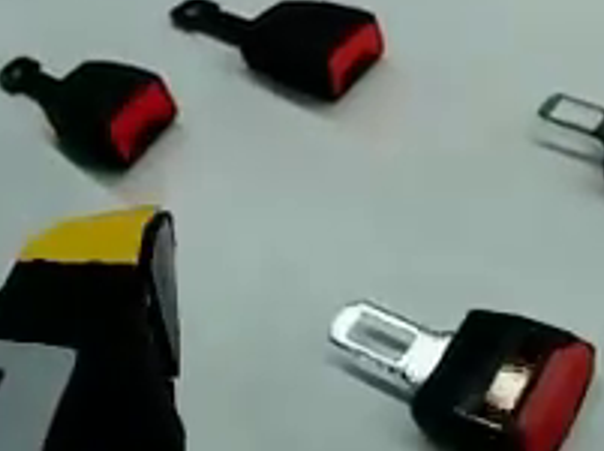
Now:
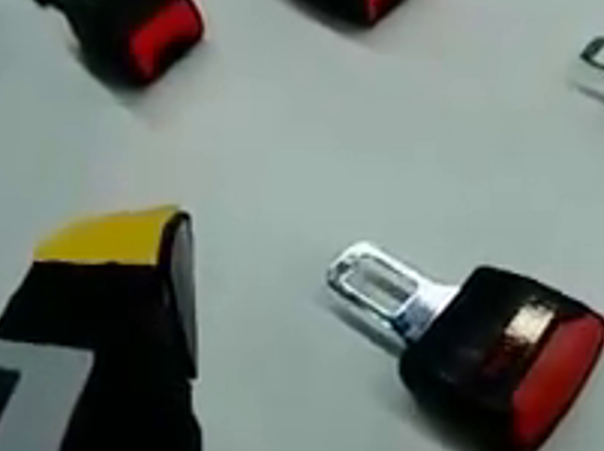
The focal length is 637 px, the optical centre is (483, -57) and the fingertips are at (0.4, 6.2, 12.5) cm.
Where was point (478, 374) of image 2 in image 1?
[485, 405]
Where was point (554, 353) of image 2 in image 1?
[551, 379]
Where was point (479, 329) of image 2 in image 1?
[479, 366]
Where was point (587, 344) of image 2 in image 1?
[580, 369]
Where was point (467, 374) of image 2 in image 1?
[475, 406]
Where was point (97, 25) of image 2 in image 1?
[72, 112]
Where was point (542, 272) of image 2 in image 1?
[528, 309]
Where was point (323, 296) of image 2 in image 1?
[329, 353]
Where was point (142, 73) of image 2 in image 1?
[121, 157]
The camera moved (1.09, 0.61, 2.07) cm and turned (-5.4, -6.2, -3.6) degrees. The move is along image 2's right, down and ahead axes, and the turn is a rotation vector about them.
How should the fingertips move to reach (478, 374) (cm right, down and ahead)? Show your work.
Match in image 1: (485, 405)
Lens distortion: too large to triangulate
Estimated depth ≈ 14.8 cm
Right of the camera ≈ -0.2 cm
Down from the camera ≈ 12.0 cm
Offset = (right, down, depth) − fingertips = (-0.2, 12.0, 14.8) − (0.4, 6.2, 12.5) = (-0.6, 5.8, 2.3) cm
Between the fingers? no
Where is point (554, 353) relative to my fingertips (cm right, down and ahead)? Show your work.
Match in image 1: (551, 379)
Lens distortion: too large to triangulate
Estimated depth ≈ 15.2 cm
Right of the camera ≈ 2.0 cm
Down from the camera ≈ 11.6 cm
Offset = (right, down, depth) − fingertips = (2.0, 11.6, 15.2) − (0.4, 6.2, 12.5) = (1.6, 5.4, 2.7) cm
Between the fingers? no
